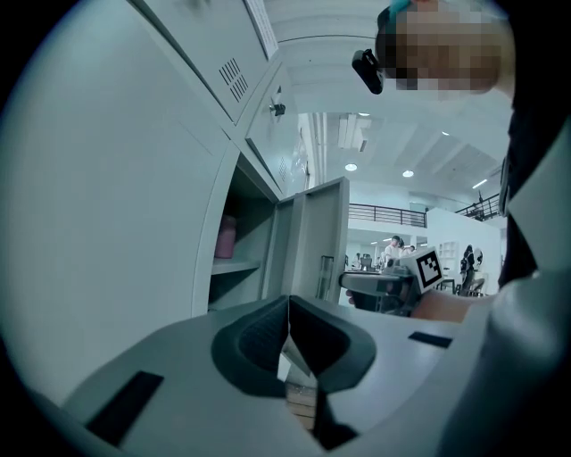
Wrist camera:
**Question:** How far back from the lens is the spot at (x=385, y=188)? [metres]
**Answer:** 5.606 m

**Question:** Can you tell me whether the spot at (x=237, y=155) or the spot at (x=218, y=281) is closer to the camera?
**Answer:** the spot at (x=237, y=155)

**Question:** Let me know the depth of the spot at (x=247, y=246). [metres]
**Answer:** 0.490 m

**Question:** Does the gap between the lens and the spot at (x=206, y=270) exceed 0.1 m? Yes or no?
**Answer:** yes

